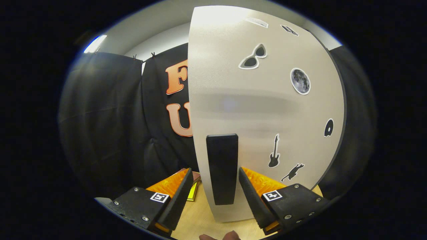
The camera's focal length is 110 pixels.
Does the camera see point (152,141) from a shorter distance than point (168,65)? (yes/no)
no
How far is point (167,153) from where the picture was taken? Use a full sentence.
Relative to the camera, point (167,153) sits at a depth of 1041 mm.
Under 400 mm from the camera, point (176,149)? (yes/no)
no
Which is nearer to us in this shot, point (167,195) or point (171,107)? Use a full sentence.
Between point (167,195) and point (171,107), the one closer to the camera is point (167,195).
